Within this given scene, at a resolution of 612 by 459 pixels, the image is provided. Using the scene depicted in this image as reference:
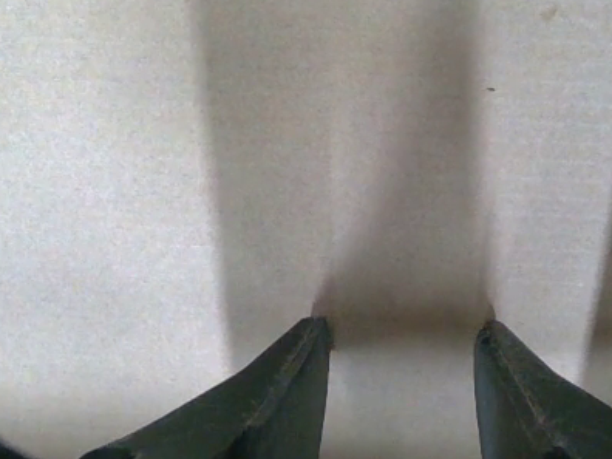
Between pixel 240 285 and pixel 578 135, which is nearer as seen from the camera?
pixel 578 135

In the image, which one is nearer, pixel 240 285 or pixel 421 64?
pixel 421 64

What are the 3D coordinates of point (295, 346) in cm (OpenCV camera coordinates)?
(-0.1, 2.2, 12.5)

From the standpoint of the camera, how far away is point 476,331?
0.141 m

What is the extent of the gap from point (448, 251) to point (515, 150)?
2.5cm

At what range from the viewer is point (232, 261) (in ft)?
0.477

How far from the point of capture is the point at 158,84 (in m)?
0.135

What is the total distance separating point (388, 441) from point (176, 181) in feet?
0.251

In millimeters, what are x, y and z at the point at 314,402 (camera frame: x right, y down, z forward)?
(2, 32, 125)

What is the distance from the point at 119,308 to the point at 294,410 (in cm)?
6.3

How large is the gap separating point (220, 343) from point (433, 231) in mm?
55

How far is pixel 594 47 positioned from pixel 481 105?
23 mm

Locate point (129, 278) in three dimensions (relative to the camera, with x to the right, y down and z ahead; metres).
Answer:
(-0.037, 0.011, 0.152)

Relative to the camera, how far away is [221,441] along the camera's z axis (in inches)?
3.22

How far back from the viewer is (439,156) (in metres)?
0.128

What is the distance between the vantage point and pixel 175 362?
15.9 cm

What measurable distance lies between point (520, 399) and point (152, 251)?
3.41 inches

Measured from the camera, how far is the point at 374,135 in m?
0.129

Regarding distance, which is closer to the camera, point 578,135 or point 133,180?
point 578,135

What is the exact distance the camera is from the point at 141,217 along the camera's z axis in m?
0.146

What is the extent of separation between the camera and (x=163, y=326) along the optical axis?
15.5 centimetres
